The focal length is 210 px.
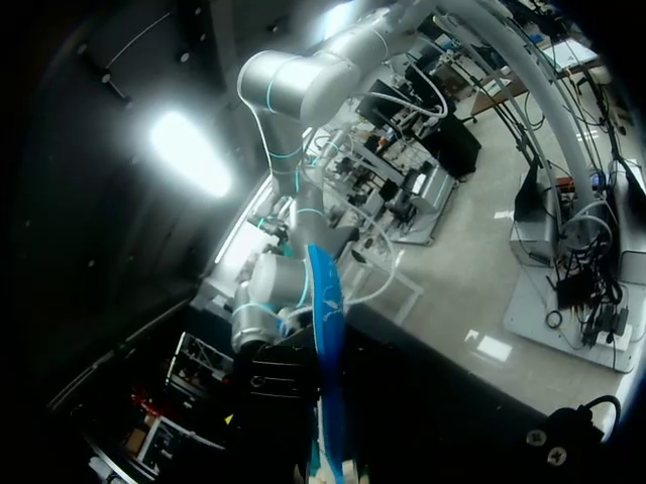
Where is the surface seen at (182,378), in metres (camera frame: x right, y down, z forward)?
(-2.951, 2.610, 2.913)

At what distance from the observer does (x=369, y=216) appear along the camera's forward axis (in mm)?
3303

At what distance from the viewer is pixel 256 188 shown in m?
5.639

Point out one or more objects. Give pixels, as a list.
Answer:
- insole [325,344]

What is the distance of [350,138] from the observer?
1.723m

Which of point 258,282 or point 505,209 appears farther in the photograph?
point 505,209

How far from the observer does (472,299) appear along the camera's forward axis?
3.320 feet

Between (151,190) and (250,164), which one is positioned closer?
(151,190)

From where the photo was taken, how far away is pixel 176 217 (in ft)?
10.955

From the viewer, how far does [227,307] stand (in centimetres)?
186.0

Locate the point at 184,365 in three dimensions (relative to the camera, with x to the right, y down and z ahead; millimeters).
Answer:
(-2887, 2328, 3038)

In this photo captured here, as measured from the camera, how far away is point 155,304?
3512 millimetres

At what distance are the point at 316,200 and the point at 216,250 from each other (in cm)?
585.0

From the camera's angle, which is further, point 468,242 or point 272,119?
point 468,242

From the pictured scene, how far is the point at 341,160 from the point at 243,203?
326.2 centimetres

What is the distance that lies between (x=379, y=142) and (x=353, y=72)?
224.7 cm

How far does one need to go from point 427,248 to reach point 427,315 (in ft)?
2.166

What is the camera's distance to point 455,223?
153.6cm
